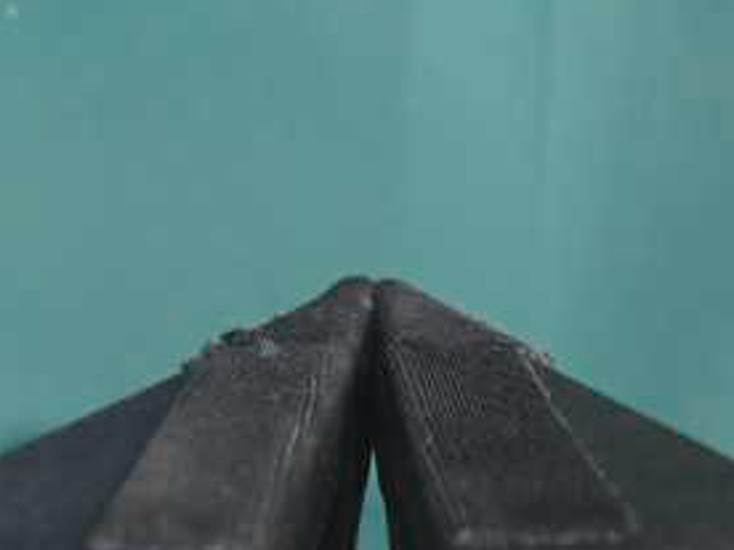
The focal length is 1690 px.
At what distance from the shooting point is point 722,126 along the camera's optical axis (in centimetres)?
44.6

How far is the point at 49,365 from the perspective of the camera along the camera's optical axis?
0.437 metres

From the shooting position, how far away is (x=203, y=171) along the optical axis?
1.427 feet

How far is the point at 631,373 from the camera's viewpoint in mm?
451

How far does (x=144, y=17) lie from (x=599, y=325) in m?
0.143

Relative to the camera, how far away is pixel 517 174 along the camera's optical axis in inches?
17.41

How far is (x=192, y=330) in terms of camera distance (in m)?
0.439

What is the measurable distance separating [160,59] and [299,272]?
6.5cm

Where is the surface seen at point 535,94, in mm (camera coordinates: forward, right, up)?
(440, 44, 47)

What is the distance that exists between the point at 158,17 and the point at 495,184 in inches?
3.83

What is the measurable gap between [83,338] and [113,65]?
7.1cm

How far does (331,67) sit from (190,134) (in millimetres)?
40

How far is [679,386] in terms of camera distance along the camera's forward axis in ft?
1.486

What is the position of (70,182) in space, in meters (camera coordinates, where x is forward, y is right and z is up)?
(0.432, -0.076, 0.024)

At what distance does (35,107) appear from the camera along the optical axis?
0.429 metres

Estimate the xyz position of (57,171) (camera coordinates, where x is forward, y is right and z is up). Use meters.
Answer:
(0.432, -0.079, 0.027)

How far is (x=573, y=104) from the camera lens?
442 mm
